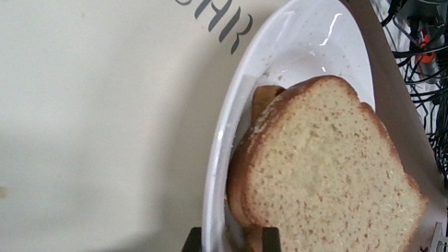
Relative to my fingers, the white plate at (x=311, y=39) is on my right.
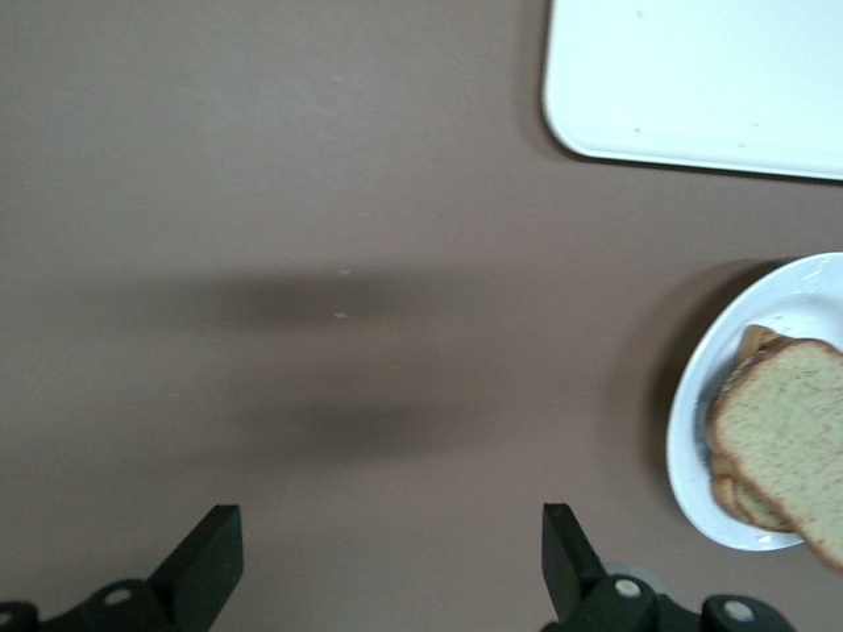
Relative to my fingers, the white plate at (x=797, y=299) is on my right.
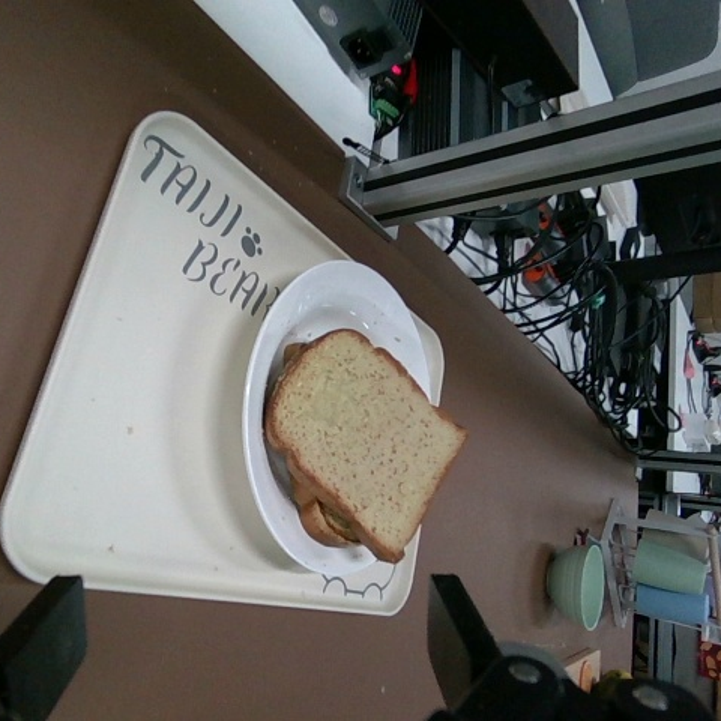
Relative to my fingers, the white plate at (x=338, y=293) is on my right.
